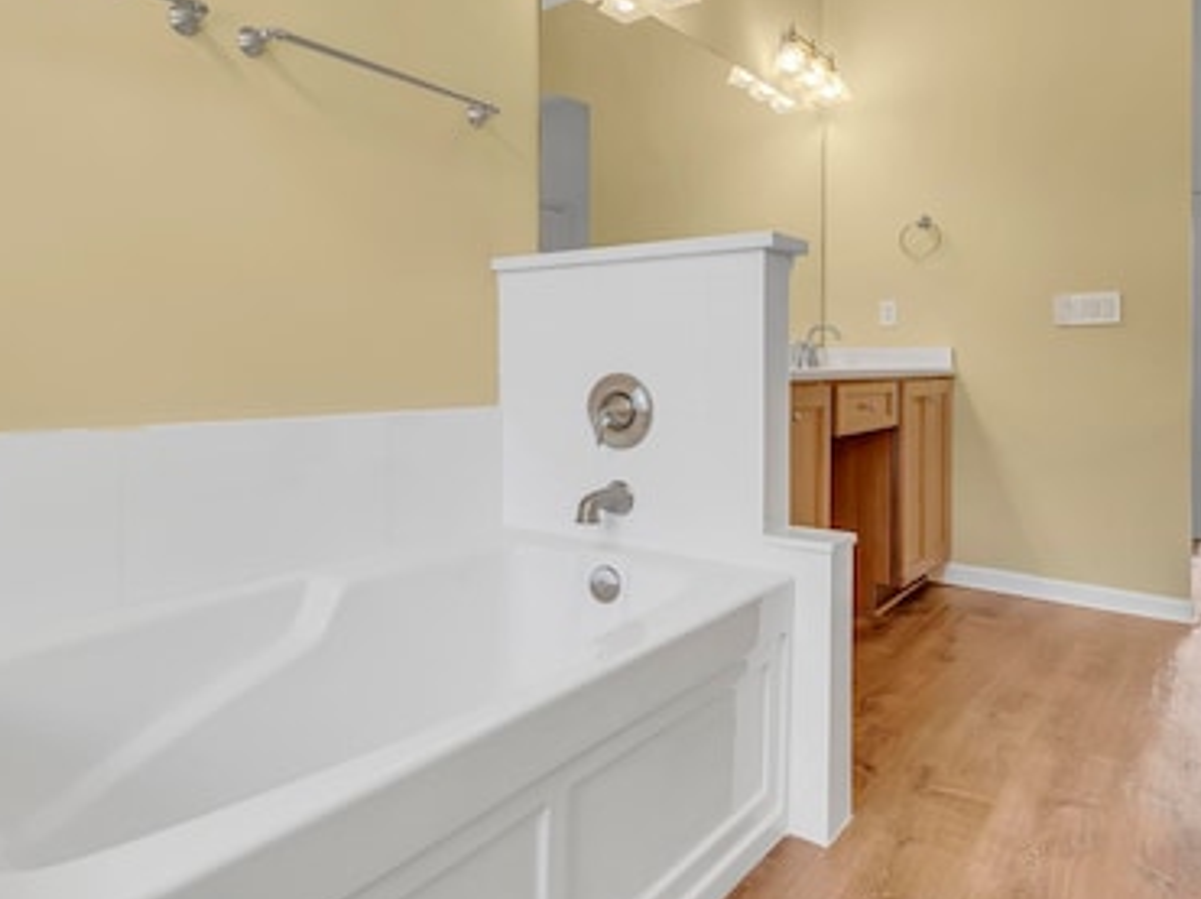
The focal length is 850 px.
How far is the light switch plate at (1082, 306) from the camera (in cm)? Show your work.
Edge pixels: (1051, 309), (1122, 308)
Physical size: about 25.3 cm
Size in pixels = sqrt((1122 - 1051)^2 + (309 - 308)^2) = 71 px
Distance from the camera = focal length * physical size / size in pixels = 850 * 25.3 / 71 = 302.9 cm
